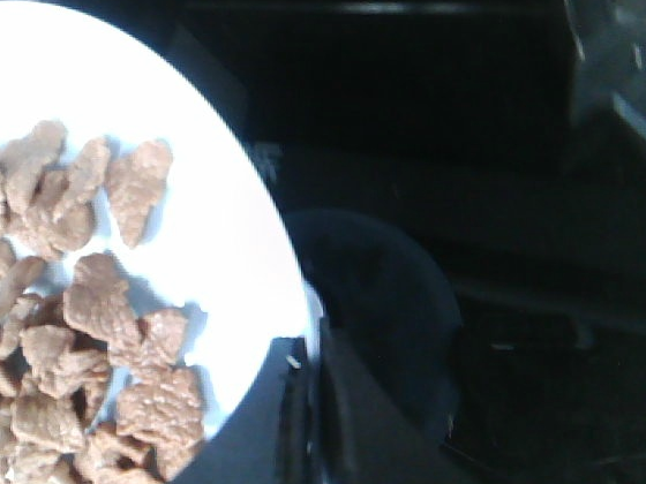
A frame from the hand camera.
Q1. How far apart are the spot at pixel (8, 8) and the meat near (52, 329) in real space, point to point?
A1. The distance of the spot at pixel (8, 8) from the meat near (52, 329) is about 3.0 in.

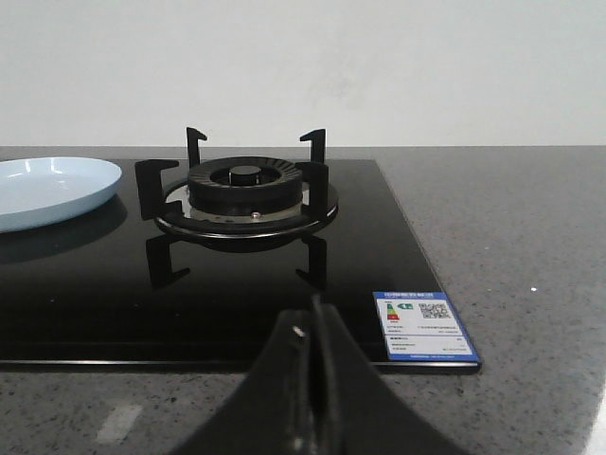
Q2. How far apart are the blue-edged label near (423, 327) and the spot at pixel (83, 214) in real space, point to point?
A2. The distance of the blue-edged label near (423, 327) from the spot at pixel (83, 214) is about 12.6 in.

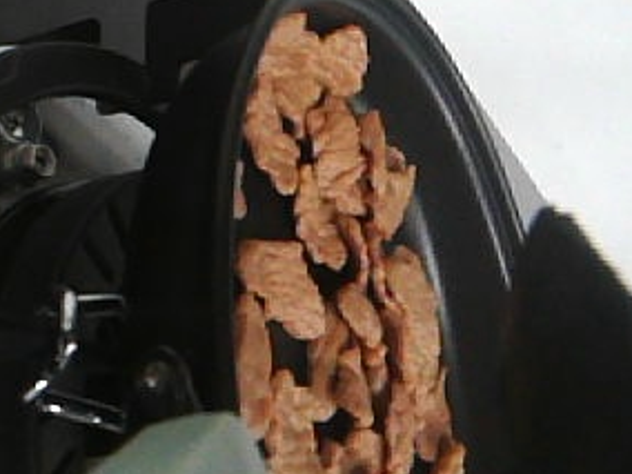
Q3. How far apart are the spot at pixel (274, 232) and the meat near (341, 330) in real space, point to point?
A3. The distance of the spot at pixel (274, 232) from the meat near (341, 330) is about 1.1 in.

